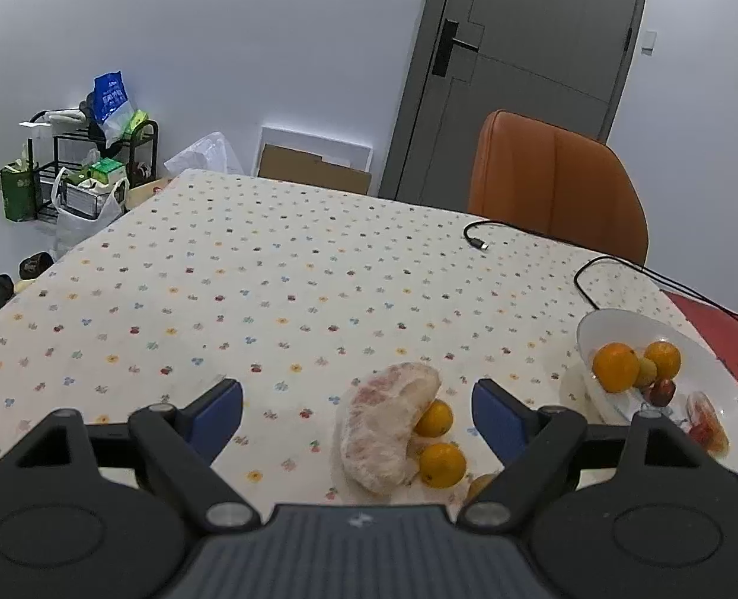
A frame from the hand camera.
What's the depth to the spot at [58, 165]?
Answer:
65.0 inches.
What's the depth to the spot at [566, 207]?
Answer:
30.2 inches.
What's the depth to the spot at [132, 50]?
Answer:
56.6 inches.
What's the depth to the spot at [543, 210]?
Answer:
29.4 inches.
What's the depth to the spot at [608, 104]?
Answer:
59.5 inches.
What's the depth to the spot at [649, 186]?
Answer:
50.4 inches.
